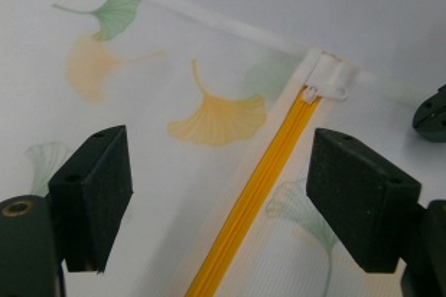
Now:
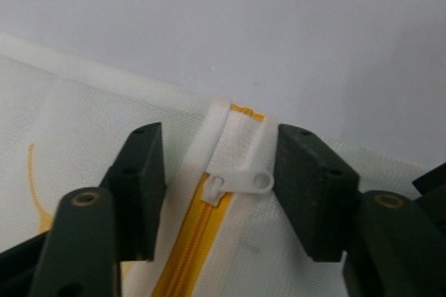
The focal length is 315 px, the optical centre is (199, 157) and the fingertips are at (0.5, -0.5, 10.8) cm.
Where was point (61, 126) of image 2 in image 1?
[212, 52]
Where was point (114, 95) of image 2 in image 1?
[246, 41]
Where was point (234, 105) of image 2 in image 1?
[325, 51]
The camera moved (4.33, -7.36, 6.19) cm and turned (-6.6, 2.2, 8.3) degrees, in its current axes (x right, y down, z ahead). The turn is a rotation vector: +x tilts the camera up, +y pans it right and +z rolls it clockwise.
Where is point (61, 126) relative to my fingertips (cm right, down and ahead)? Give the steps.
In image 1: (212, 52)
Lens distortion: small
Corrected for the turn = (212, 52) rotated by (6.6, -2.2, -8.3) degrees = (182, 10)
Parallax in x = 182 - 61 = 121 px
Pixels from centre = 182 - 199 = -17 px
Depth = (focal length × move right - pixels from centre × move ahead) / parallax = (315 × 4.33 - (-17) × 6.19) / 121 = (1363.95 - (-105.23)) / 121 = 1469.18 / 121 = 12.1 cm
Right of the camera = (x - centre x) × depth / focal length = (61 - 199) × 12.1 / 315 = -5.3 cm
Down from the camera = (y - centre y) × depth / focal length = (126 - 157) × 12.1 / 315 = -1.2 cm
Offset = (right, down, depth) - fingertips = (-5.3, -1.2, 12.1) - (0.5, -0.5, 10.8) = (-5.8, -0.7, 1.3) cm
If I closed now, would that point be between the fingertips? no
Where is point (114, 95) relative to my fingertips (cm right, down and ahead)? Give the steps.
In image 1: (246, 41)
Lens distortion: small
Corrected for the turn = (246, 41) rotated by (6.6, -2.2, -8.3) degrees = (215, -7)
Parallax in y = -7 - 95 = -102 px
Pixels from centre = -7 - 157 = -164 px
Depth = (focal length × move down - pixels from centre × move ahead) / parallax = (315 × (-7.36) - (-164) × 6.19) / (-102) = (-2318.4 - (-1015.16)) / (-102) = -1303.24 / (-102) = 12.8 cm
Right of the camera = (x - centre x) × depth / focal length = (114 - 199) × 12.8 / 315 = -3.5 cm
Down from the camera = (y - centre y) × depth / focal length = (95 - 157) × 12.8 / 315 = -2.5 cm
Offset = (right, down, depth) - fingertips = (-3.5, -2.5, 12.8) - (0.5, -0.5, 10.8) = (-4.0, -2.0, 2.0) cm
If I closed now, would that point be between the fingertips? no
